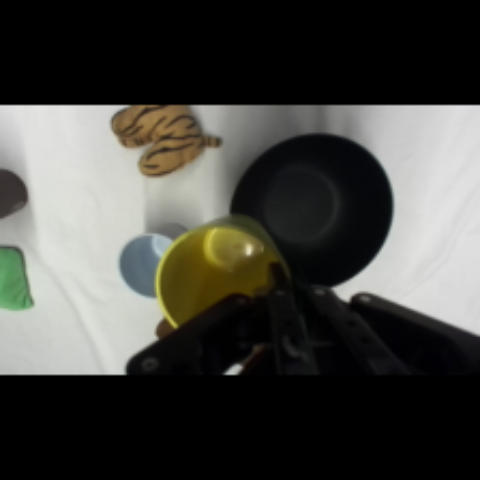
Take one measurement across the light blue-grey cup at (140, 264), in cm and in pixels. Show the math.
Real size ≈ 7.2 cm
Edge pixels: (133, 290), (150, 235)
Size in the image = √((150 − 133)² + (290 − 235)²) = 58 px
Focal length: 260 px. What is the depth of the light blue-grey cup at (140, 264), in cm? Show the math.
Depth = focal length × real size ÷ size in the image = 260 × 7.2 ÷ 58 = 32.3 cm
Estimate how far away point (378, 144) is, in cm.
31.3
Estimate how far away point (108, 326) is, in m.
0.402
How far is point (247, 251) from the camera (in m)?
0.212
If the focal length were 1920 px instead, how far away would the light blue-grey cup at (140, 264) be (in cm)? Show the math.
Depth = focal length × real size ÷ size in the image = 1920 × 7.2 ÷ 58 = 238.3 cm
